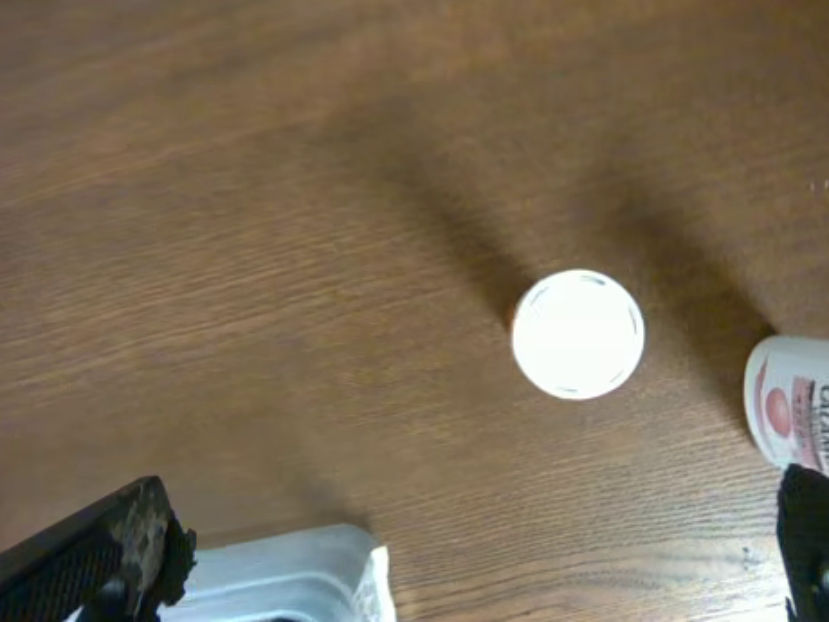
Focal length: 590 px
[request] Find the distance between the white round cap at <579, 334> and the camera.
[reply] 15.5 centimetres.
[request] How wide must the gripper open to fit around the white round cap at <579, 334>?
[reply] 3.6 centimetres.
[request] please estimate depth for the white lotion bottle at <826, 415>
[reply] 21.2 centimetres.
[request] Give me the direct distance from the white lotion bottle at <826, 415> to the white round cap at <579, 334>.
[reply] 12.2 centimetres.
